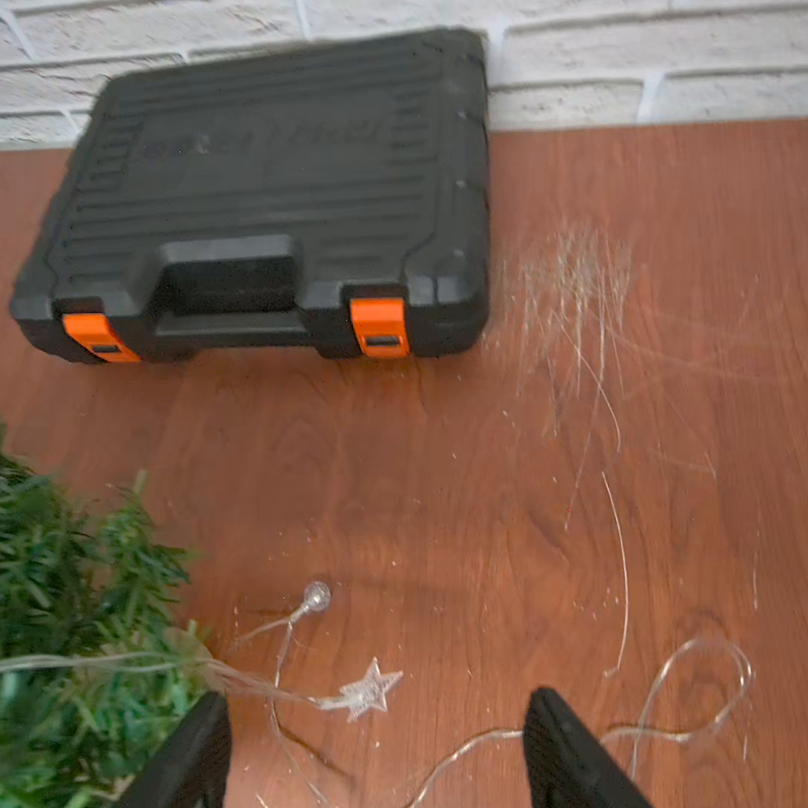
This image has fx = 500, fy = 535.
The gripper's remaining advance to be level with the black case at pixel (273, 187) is 0.356 m.
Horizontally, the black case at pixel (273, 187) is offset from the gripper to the left.
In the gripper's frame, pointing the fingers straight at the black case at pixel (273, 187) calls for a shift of 0.084 m to the left and 0.077 m up.
